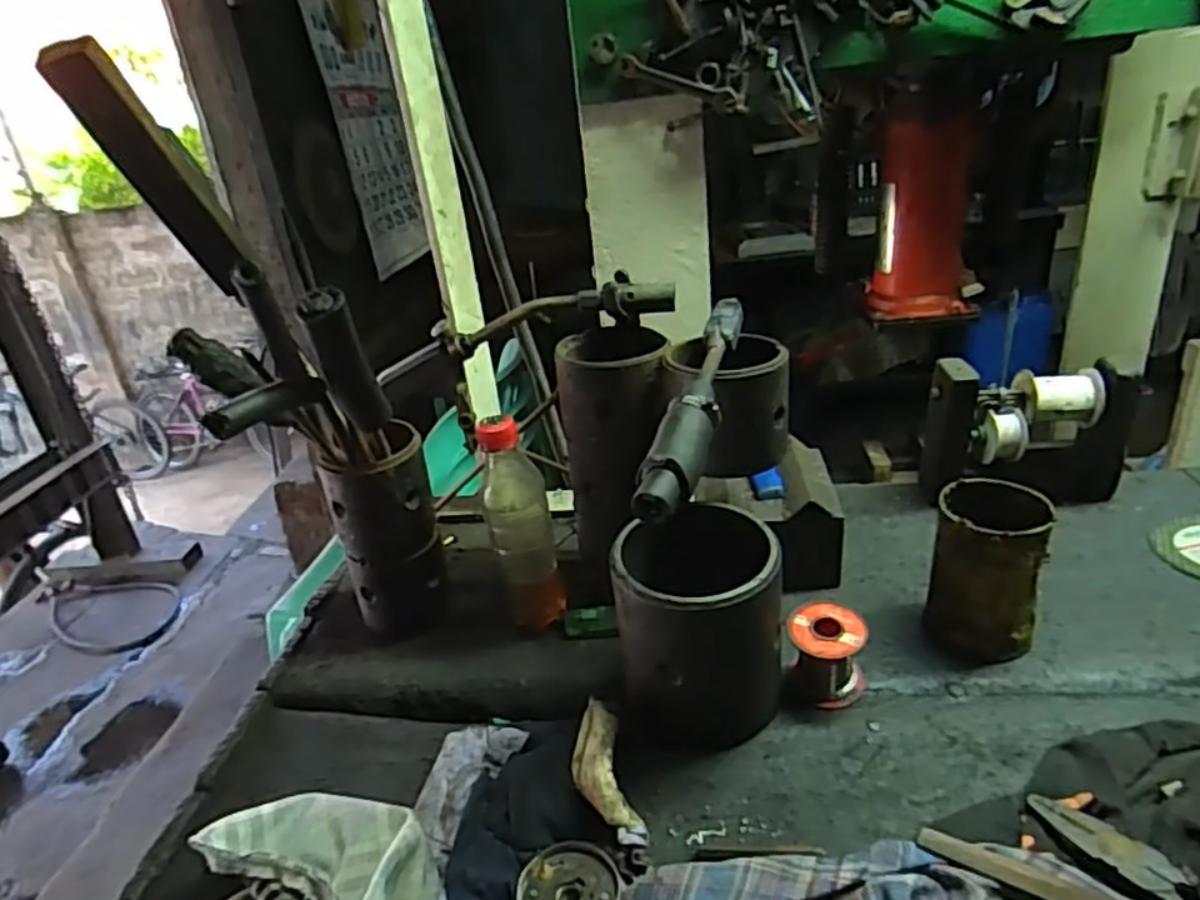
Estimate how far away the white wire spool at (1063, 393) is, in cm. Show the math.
Edges: (1010, 392), (1105, 388)
Actual size ≈ 8.6 cm
Size in the image = √((1105 − 1010)² + (392 − 388)²) = 95 px
Focal length ≈ 740 px
Depth = focal length × actual size ÷ size in the image = 740 × 8.6 ÷ 95 = 67.0 cm
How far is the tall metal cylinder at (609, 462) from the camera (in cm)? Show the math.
Edges: (614, 324), (593, 603)
Actual size ≈ 23.0 cm
Size in the image = √((614 − 593)² + (603 − 324)²) = 280 px
Depth = focal length × actual size ÷ size in the image = 740 × 23.0 ÷ 280 = 60.8 cm
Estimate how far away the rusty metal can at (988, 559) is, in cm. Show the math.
Edges: (1003, 479), (968, 662)
Actual size ≈ 13.6 cm
Size in the image = √((1003 − 968)² + (662 − 479)²) = 186 px
Depth = focal length × actual size ÷ size in the image = 740 × 13.6 ÷ 186 = 54.1 cm
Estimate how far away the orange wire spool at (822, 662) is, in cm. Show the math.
Edges: (827, 602), (827, 710)
Actual size ≈ 7.7 cm
Size in the image = 710 − 602 = 108 px
Depth = focal length × actual size ÷ size in the image = 740 × 7.7 ÷ 108 = 52.8 cm
